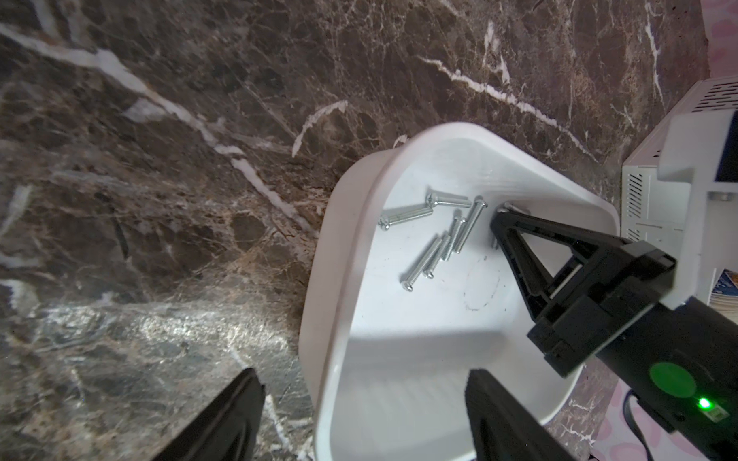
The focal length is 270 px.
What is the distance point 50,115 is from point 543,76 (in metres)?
0.307

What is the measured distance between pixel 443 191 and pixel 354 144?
0.243ft

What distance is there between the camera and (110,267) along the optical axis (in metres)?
0.111

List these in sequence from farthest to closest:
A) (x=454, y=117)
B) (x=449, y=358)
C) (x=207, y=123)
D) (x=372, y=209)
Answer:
(x=449, y=358)
(x=454, y=117)
(x=207, y=123)
(x=372, y=209)

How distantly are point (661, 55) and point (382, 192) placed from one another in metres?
0.484

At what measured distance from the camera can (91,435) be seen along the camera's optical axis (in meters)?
0.119

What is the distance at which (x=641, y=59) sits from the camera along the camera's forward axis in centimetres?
31.9

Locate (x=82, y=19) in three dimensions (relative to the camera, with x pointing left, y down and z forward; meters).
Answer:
(0.101, -0.070, 0.094)

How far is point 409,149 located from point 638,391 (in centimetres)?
17.7

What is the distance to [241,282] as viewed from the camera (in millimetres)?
139

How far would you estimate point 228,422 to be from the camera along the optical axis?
67 millimetres

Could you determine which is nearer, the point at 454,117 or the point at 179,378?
the point at 179,378

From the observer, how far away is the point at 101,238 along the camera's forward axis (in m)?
0.108

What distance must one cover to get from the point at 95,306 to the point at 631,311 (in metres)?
0.238

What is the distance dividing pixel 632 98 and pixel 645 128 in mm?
70

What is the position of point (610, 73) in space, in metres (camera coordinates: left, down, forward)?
(-0.256, -0.156, 0.289)

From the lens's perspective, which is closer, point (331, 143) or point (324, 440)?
point (324, 440)

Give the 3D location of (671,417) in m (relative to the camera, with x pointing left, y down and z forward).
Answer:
(-0.150, 0.087, 0.137)

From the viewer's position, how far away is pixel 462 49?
183 millimetres

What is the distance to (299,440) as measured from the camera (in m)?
0.177

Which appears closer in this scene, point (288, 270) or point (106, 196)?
point (106, 196)

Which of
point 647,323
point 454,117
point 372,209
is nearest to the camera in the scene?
point 372,209

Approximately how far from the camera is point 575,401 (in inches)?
17.43
